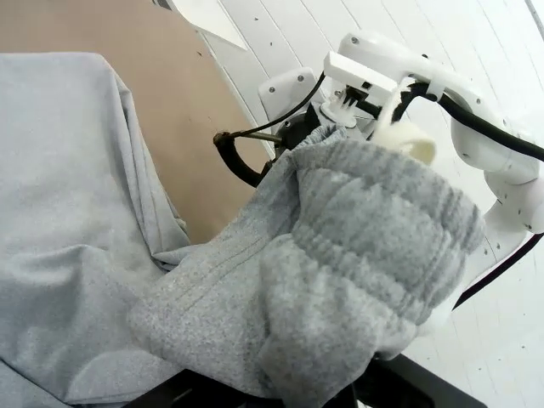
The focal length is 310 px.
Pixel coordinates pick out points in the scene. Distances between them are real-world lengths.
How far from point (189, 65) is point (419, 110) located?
1.40m

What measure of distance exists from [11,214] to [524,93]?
2201 mm

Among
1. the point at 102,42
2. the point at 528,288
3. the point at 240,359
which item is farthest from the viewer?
the point at 528,288

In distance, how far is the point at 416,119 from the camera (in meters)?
1.53

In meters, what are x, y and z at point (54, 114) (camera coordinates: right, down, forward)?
(-0.202, -0.088, 0.228)

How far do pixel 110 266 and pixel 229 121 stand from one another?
441mm

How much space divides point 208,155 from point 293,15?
137.2cm

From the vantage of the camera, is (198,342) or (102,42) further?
(102,42)

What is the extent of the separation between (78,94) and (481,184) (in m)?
1.86

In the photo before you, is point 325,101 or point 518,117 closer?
point 325,101

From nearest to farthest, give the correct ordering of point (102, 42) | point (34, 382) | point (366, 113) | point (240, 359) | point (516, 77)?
point (240, 359), point (34, 382), point (366, 113), point (102, 42), point (516, 77)

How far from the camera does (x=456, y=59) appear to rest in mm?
1370

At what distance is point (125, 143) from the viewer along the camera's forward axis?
0.998 ft

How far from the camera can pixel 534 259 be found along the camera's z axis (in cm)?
154.7

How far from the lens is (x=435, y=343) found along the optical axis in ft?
6.35

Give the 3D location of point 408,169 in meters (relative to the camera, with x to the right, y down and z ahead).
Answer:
(0.045, -0.013, 0.093)

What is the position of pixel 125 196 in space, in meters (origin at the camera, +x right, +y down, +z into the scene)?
(-0.141, -0.011, 0.277)

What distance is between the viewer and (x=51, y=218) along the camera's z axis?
0.19 metres

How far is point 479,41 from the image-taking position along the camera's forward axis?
1286 millimetres

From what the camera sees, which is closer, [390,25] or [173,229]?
[173,229]

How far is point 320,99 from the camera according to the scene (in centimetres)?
28.7

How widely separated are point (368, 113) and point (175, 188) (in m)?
0.23

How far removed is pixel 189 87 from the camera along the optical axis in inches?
19.96
